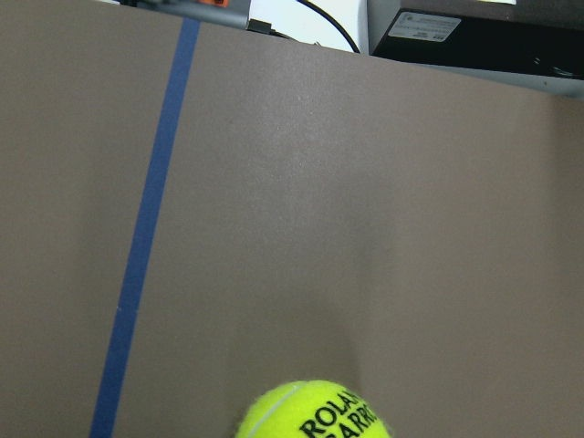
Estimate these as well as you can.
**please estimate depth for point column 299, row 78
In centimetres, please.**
25 centimetres

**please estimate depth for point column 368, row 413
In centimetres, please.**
17 centimetres

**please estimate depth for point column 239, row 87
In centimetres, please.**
24 centimetres

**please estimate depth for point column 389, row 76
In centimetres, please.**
26 centimetres

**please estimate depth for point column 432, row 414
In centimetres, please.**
22 centimetres

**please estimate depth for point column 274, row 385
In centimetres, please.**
21 centimetres

